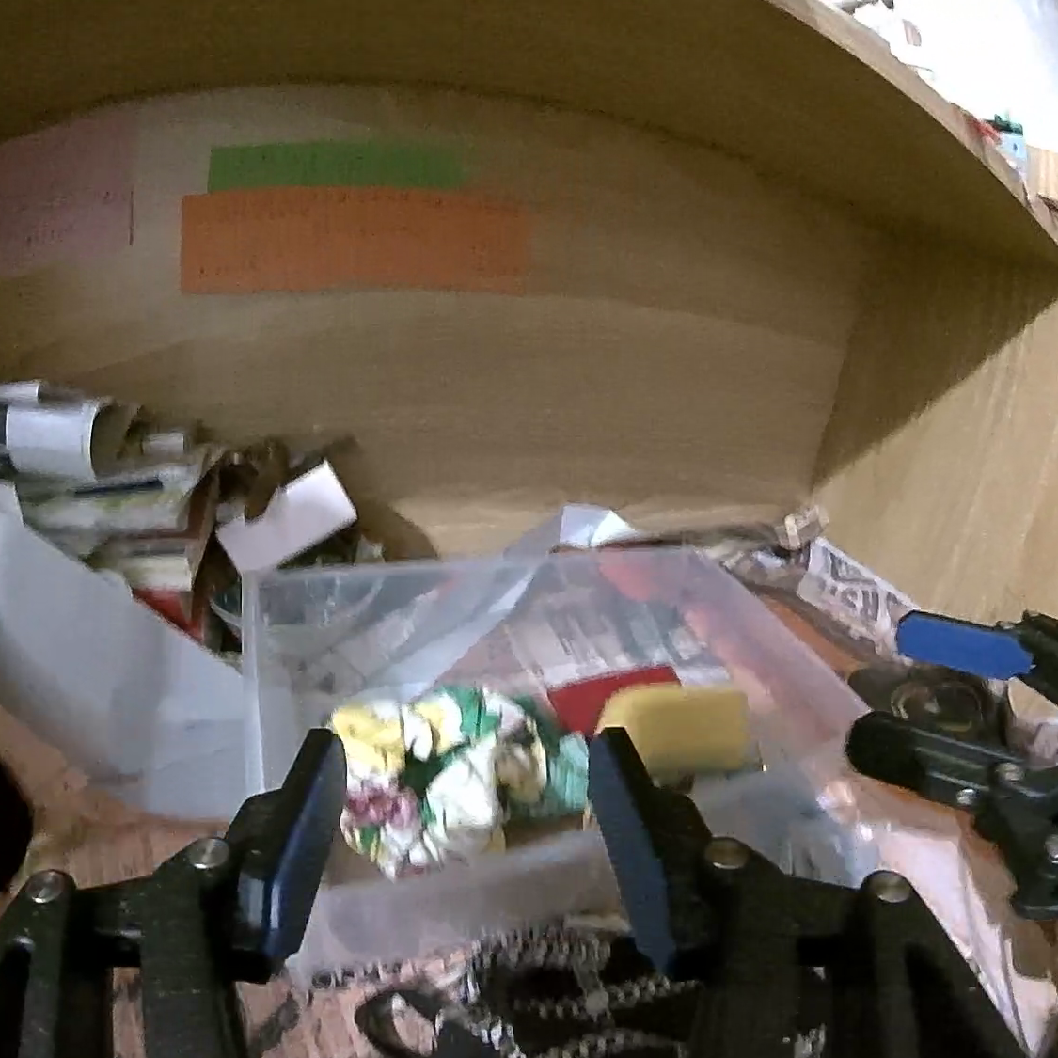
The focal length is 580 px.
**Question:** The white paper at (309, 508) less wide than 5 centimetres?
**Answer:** yes

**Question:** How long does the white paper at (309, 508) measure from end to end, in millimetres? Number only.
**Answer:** 71

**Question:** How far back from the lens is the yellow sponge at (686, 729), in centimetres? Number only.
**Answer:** 22.1

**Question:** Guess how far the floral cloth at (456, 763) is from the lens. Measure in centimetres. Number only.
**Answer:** 21.1

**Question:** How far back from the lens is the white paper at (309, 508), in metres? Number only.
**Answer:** 0.295

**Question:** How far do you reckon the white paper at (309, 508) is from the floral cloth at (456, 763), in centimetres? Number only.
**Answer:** 15.9

